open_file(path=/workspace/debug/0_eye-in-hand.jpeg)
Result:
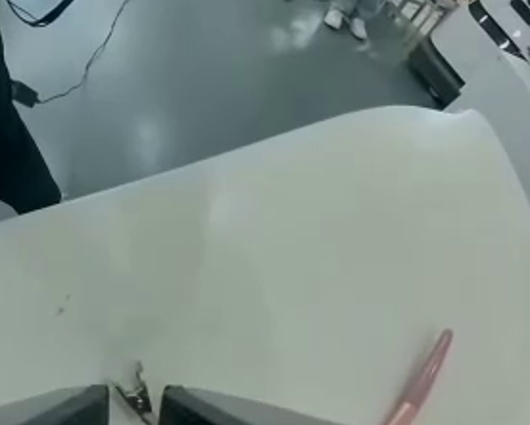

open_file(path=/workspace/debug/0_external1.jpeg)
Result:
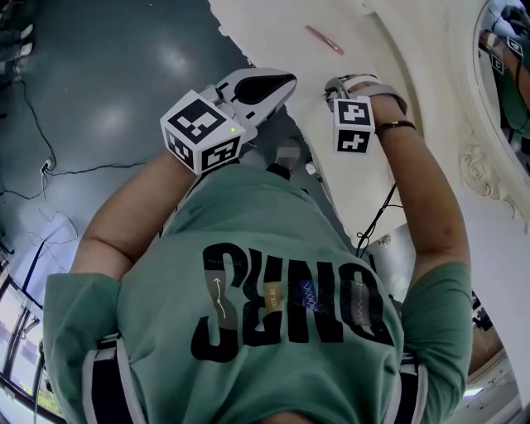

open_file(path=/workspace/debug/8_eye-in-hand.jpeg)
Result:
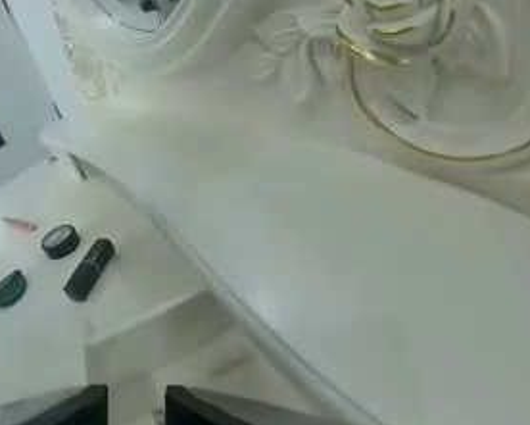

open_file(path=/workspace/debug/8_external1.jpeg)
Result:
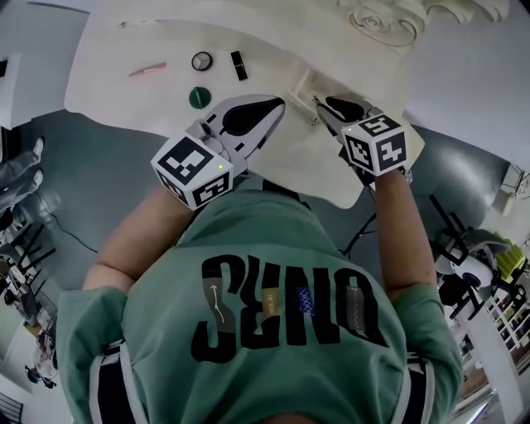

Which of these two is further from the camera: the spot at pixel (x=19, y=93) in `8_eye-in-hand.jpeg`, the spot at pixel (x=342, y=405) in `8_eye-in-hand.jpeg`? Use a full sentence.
Of the spot at pixel (x=19, y=93) in `8_eye-in-hand.jpeg` and the spot at pixel (x=342, y=405) in `8_eye-in-hand.jpeg`, the more remote from the camera is the spot at pixel (x=19, y=93) in `8_eye-in-hand.jpeg`.

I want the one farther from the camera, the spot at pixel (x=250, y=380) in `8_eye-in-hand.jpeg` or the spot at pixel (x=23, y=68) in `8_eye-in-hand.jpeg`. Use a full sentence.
When the spot at pixel (x=250, y=380) in `8_eye-in-hand.jpeg` and the spot at pixel (x=23, y=68) in `8_eye-in-hand.jpeg` are compared by camera distance, the farther is the spot at pixel (x=23, y=68) in `8_eye-in-hand.jpeg`.

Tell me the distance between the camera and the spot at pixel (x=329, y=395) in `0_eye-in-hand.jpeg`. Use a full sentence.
The depth of the spot at pixel (x=329, y=395) in `0_eye-in-hand.jpeg` is 12.5 cm.

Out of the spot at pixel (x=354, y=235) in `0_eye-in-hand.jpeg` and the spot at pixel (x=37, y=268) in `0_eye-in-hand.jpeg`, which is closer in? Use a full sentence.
Between the spot at pixel (x=354, y=235) in `0_eye-in-hand.jpeg` and the spot at pixel (x=37, y=268) in `0_eye-in-hand.jpeg`, the one that comes first in depth is the spot at pixel (x=37, y=268) in `0_eye-in-hand.jpeg`.

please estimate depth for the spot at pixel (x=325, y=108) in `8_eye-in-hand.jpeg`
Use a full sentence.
The spot at pixel (x=325, y=108) in `8_eye-in-hand.jpeg` sits 19.8 cm from the camera.

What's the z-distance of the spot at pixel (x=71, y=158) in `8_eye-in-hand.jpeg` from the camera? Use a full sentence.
The spot at pixel (x=71, y=158) in `8_eye-in-hand.jpeg` is at a depth of 40.2 cm.

